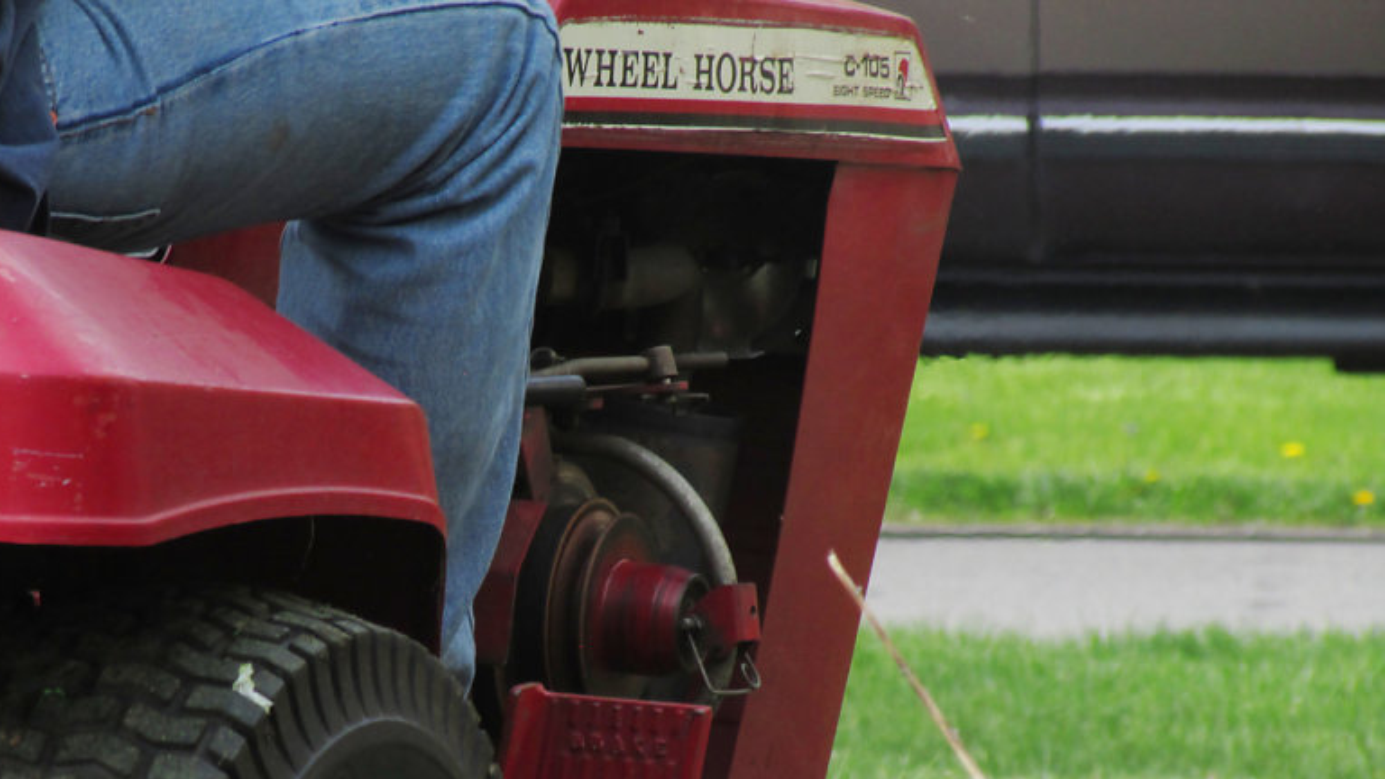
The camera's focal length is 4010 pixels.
Camera distance of the decal sticker at x=745, y=78, in metres? Number only.
Answer: 2.92
